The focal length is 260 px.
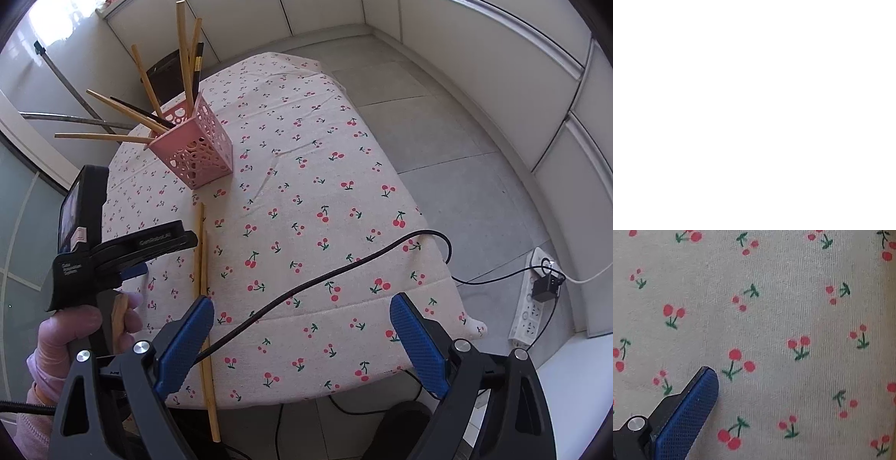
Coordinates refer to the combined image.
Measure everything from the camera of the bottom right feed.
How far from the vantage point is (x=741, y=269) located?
5.09 inches

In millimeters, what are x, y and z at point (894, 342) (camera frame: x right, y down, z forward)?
(70, 1, 118)

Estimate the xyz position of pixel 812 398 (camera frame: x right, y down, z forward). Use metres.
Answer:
(0.027, 0.026, 0.122)

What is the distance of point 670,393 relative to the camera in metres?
0.131

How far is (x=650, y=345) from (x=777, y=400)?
0.073m

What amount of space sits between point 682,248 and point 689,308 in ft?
0.111

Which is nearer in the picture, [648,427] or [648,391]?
[648,427]

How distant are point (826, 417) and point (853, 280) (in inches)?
2.80

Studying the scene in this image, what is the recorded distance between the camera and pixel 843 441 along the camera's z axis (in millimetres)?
120

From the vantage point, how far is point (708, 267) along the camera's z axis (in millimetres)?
132

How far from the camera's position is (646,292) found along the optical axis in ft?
0.445

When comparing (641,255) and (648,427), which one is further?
(641,255)

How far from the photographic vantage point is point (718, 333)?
12.9 cm

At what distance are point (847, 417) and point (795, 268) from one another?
0.262 ft

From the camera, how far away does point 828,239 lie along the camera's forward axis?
124 mm

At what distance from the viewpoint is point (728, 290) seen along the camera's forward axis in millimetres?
130
